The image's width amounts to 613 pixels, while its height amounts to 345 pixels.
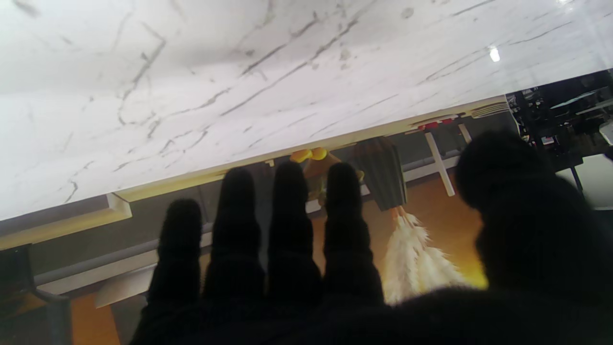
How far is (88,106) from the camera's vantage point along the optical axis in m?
0.150

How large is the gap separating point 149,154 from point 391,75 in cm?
23.3

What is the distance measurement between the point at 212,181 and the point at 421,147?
579 mm

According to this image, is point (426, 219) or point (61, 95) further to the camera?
point (426, 219)

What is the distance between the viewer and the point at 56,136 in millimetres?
172

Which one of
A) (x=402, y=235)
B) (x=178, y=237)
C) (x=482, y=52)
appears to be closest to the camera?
(x=178, y=237)

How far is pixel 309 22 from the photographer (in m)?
0.133

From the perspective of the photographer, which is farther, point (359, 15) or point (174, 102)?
point (174, 102)

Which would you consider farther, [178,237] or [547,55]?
[547,55]

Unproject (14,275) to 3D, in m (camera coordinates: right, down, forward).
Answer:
(-0.523, 0.189, 0.469)

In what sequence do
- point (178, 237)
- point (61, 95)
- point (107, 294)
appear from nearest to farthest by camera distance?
point (178, 237)
point (61, 95)
point (107, 294)

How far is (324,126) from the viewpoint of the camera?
310mm

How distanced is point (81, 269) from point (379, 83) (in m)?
0.621

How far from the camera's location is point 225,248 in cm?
9.6

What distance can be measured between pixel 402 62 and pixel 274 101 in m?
0.106

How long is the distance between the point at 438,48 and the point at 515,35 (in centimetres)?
7.4

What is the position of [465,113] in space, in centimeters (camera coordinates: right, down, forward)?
(51.4, -18.3, 79.7)

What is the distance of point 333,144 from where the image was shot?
0.663m

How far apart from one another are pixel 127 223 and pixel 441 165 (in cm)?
81.0

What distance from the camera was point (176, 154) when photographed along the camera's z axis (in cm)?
26.7

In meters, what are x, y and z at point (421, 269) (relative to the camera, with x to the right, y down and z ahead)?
(0.319, 0.248, 0.672)

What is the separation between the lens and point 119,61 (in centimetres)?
12.3

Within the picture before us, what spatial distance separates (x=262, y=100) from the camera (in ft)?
0.675
